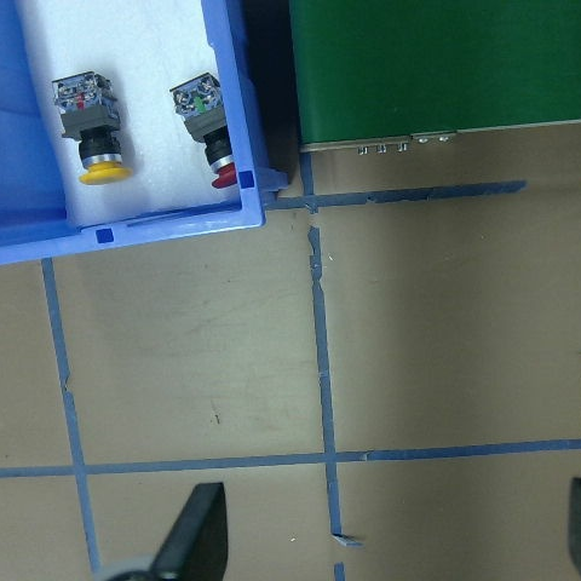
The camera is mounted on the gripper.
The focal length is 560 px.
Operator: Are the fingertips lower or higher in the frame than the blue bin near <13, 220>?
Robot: lower
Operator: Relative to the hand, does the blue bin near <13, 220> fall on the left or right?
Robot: left
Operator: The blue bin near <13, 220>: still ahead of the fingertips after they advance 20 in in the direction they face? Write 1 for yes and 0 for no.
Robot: 0
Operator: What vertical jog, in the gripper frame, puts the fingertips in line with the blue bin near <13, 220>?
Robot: 3.2 in up
